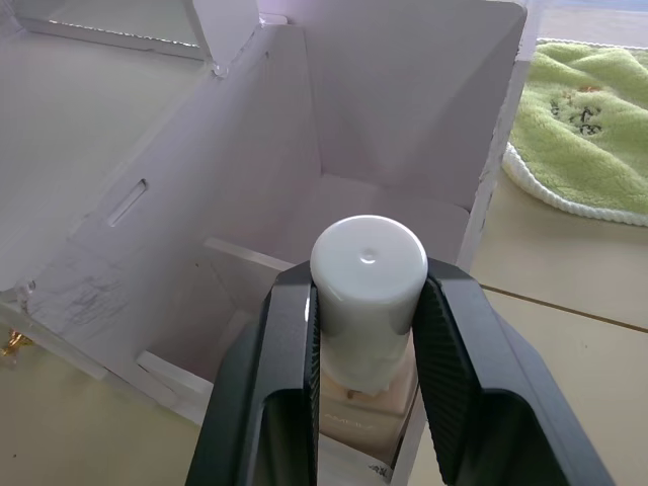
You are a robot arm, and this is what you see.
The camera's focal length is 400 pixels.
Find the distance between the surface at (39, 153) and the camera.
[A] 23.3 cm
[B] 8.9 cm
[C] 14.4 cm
C
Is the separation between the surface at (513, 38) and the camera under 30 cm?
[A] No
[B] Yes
B
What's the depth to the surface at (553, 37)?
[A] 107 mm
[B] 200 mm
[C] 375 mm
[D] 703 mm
C
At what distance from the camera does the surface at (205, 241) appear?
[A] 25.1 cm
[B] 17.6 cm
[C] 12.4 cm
B
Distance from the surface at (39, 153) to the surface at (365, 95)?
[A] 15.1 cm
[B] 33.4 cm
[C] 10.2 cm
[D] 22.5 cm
A
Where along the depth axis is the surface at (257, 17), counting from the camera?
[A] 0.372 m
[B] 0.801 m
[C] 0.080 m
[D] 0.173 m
D
